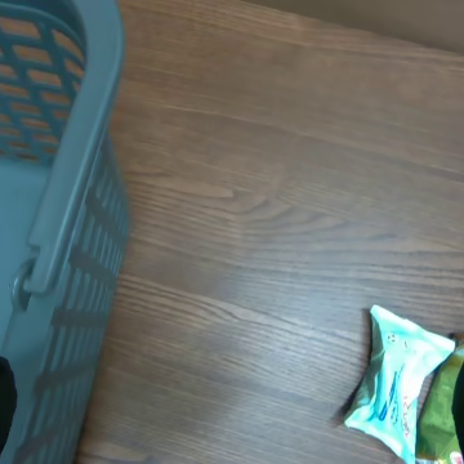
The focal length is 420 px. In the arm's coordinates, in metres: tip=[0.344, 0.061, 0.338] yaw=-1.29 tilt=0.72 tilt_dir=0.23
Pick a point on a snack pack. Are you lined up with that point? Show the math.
Snack pack: pixel (410, 349)
Spot straight below the gripper: (212, 355)
Gap right in the image ≈ 0.194 m
Gap up in the image ≈ 0.005 m
Image right, in the arm's axes = (cos(yaw), sin(yaw)) = (cos(-1.29), sin(-1.29)) = (0.277, -0.961)
Image up, in the arm's axes = (-sin(yaw), cos(yaw)) = (0.961, 0.277)
Move = gap right × image right + gap up × image up = 0.194 × (0.277, -0.961) + 0.005 × (0.961, 0.277) = (0.059, -0.185) m
Goal = tip + move = (0.344, 0.061) + (0.059, -0.185) = (0.403, -0.124) m
Length of the move = √(0.059² + (-0.185)²) = 0.194 m
Lined up (within 0.02 m)? 0.194 ≥ 0.02, so no
